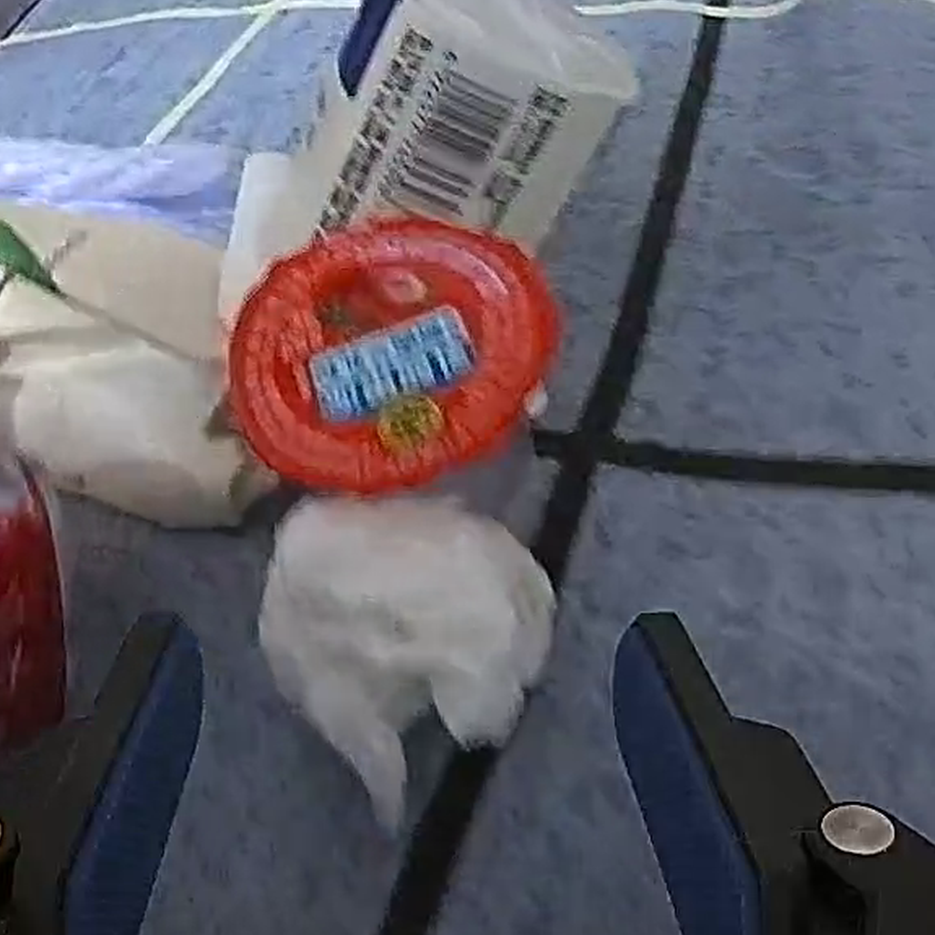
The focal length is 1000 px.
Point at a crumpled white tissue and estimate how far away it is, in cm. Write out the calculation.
Location: (408, 617)
Endpoints: (311, 499), (498, 745)
Apparent span = sqrt((498 - 311)**2 + (745 - 499)**2) = 309 px
True span ~ 4.2 cm
Depth = focal length * true span / apparent span = 1000 * 4.2 / 309 = 13.6 cm
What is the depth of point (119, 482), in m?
0.186
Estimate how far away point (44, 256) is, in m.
0.169
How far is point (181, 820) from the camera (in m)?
0.141
